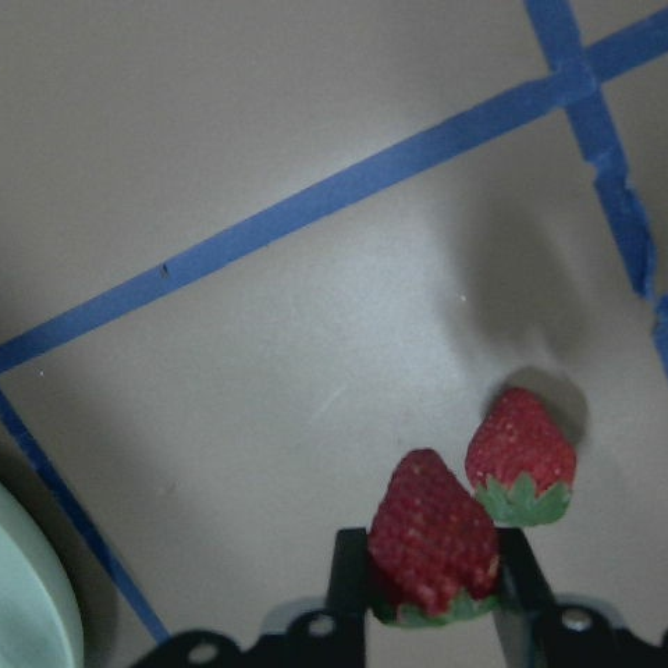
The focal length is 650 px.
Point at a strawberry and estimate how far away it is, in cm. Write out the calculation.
Location: (432, 543)
Endpoints: (425, 450), (439, 625)
Size in the image = sqrt((439 - 425)^2 + (625 - 450)^2) = 176 px
True size: about 3.8 cm
Depth = focal length * true size / size in the image = 650 * 3.8 / 176 = 14.0 cm
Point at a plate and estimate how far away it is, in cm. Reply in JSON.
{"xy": [6, 611], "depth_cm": 28.8}
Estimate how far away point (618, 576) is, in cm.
21.7
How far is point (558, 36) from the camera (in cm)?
16.1
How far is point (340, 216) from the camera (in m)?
0.191
